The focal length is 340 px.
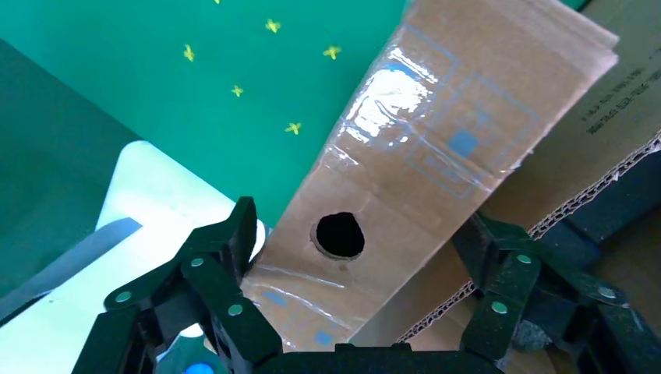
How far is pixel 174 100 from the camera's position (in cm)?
37.1

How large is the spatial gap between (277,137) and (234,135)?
51 mm

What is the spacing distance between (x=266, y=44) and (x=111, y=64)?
187mm

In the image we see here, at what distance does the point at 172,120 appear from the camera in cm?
38.3

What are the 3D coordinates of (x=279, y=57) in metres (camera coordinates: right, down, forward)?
(-0.051, -0.128, 0.324)

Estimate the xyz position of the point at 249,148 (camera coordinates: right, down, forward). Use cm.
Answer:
(-9.3, -4.7, 37.8)

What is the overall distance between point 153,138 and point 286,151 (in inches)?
6.57

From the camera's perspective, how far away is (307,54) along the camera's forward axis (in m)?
0.316

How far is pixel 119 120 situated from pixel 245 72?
0.595 ft

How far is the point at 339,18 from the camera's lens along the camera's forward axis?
0.296 meters

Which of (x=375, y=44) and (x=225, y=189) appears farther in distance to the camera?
(x=225, y=189)

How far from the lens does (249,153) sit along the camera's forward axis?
38.0cm

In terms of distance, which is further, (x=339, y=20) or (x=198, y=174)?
(x=198, y=174)

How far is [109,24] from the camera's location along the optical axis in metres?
0.348

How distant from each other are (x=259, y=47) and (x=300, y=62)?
0.138 feet

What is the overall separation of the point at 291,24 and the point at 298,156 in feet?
0.423

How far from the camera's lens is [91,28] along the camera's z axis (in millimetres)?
354

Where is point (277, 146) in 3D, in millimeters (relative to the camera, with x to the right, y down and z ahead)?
(-60, -48, 369)

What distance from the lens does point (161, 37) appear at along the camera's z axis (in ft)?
1.120

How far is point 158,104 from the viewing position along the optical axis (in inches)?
14.90
